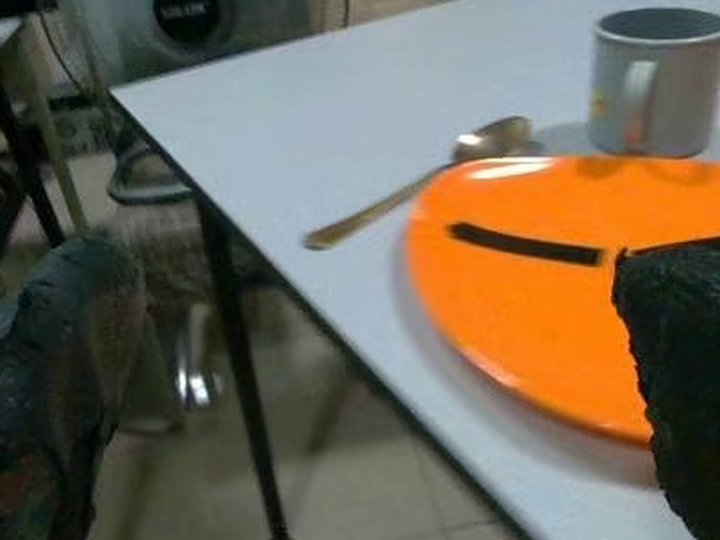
**So how far away from us is the surface at [396, 241] in this picture, in centimetres? Just the number.**
41

**From the camera's point of view, is the surface at [43, 205] or the surface at [674, 501] farther away?**
surface at [43, 205]

**Give me the depth of the surface at [359, 351]. Measure in centimetres. Just the number.**
33

**Depth reading at the surface at [713, 130], in centimetres? Just the number.**
48

**Could you estimate how far the surface at [211, 196] is from the camera, in centimetres? Just the number.**
49

